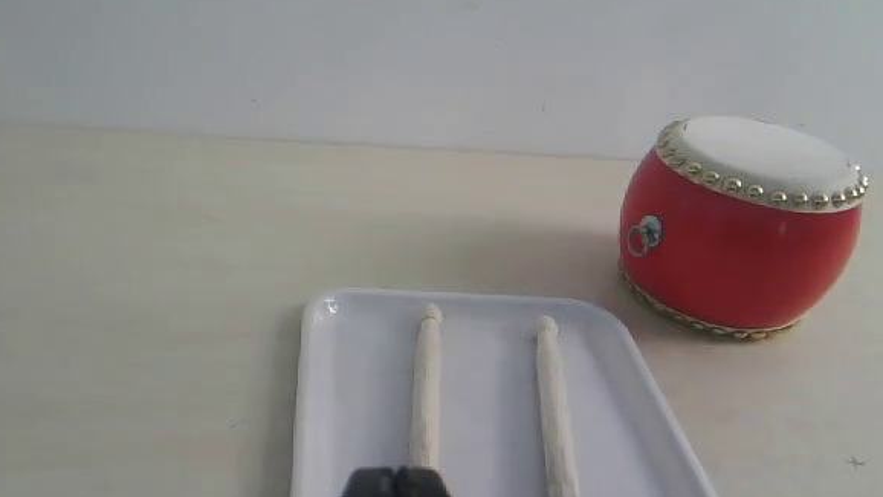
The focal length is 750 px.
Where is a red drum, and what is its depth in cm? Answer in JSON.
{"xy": [741, 222], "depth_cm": 42.7}
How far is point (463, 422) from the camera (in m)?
0.390
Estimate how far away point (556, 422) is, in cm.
39.6
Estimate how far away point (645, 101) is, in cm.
67.2
